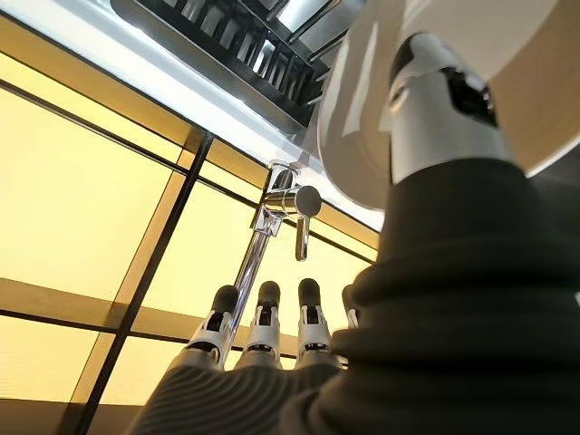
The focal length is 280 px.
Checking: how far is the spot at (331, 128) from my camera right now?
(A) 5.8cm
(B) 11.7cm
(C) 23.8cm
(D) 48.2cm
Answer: (C) 23.8cm
